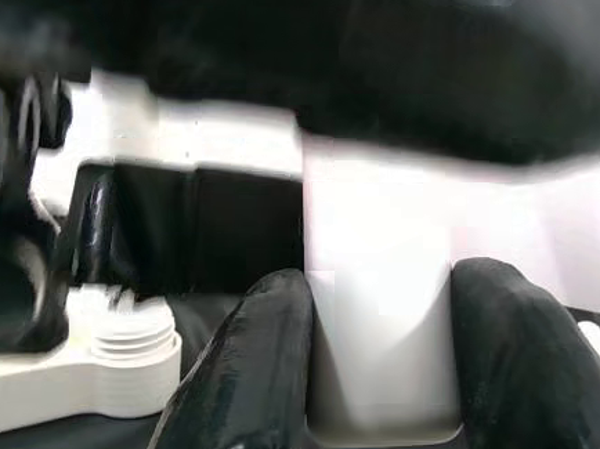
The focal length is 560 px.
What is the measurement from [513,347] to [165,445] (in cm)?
4.3

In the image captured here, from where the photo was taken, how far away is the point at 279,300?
0.259 ft

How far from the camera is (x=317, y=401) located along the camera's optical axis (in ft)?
0.281

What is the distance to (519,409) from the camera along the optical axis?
0.208ft

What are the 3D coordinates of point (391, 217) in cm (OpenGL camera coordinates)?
(1.5, 0.1, -9.0)

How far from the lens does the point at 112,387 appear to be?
12.87 inches

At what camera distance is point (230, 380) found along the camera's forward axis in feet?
0.209

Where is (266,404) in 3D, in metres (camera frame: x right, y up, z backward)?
(-0.004, -0.020, -0.061)

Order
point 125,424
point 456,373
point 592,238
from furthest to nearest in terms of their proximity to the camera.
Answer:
point 592,238 > point 125,424 > point 456,373

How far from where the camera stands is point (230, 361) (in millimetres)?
67

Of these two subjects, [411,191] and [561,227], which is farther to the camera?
[561,227]

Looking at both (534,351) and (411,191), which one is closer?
(534,351)

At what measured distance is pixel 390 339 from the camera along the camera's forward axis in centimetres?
8.5

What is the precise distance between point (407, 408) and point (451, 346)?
0.039 ft

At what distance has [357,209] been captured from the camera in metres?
0.090

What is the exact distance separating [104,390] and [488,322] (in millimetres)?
299

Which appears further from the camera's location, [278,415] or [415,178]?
[415,178]

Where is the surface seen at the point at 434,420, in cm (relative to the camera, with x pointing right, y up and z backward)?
(2.1, -3.0, -8.4)

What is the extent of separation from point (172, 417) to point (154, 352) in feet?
0.940

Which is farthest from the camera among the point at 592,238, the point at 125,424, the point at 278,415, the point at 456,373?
the point at 592,238

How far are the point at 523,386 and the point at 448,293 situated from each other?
0.027 metres

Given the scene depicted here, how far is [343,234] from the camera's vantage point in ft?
0.296
